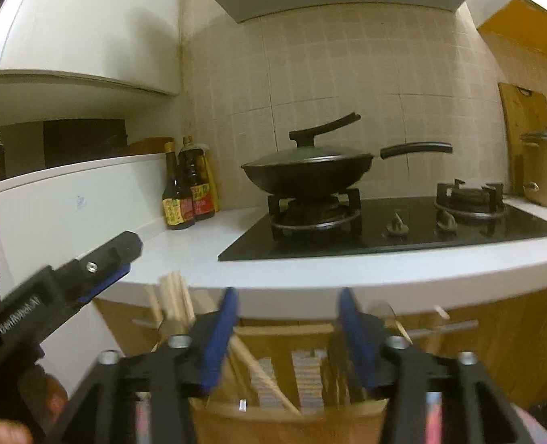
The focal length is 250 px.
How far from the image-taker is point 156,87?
72.0 centimetres

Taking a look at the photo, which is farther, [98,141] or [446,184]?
[98,141]

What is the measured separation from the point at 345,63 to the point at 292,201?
55.0 cm

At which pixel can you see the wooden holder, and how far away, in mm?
(291, 427), 103 mm

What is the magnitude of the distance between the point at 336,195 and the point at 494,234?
0.38 meters

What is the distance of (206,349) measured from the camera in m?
0.07

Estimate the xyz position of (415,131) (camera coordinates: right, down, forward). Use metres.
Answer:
(0.483, -0.321, 0.711)

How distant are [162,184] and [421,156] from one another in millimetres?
892

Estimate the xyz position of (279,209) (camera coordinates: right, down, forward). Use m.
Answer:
(0.015, -0.032, 0.636)

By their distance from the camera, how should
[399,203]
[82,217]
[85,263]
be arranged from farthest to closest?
[399,203] → [82,217] → [85,263]

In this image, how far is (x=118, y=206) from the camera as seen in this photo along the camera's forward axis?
1.909 feet

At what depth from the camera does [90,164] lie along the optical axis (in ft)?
1.59

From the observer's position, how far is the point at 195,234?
2.095 feet

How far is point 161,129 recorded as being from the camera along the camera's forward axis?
906 mm

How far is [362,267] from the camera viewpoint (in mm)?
318

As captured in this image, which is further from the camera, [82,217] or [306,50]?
[306,50]

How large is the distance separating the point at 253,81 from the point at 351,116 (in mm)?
489

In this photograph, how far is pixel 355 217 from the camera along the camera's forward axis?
0.54 meters
